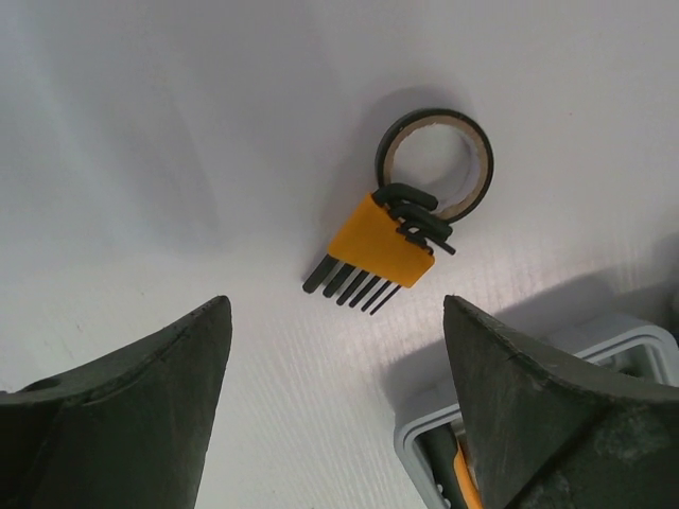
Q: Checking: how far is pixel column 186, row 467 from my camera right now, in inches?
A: It's 4.1 in away.
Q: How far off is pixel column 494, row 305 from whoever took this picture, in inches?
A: It's roughly 7.1 in from the lens.
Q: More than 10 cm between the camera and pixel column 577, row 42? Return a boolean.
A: true
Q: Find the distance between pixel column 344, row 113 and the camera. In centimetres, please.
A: About 15.1 cm from the camera.
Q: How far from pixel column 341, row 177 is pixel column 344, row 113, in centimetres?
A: Around 2.3 cm.
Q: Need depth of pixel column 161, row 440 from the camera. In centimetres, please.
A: About 9.1 cm.
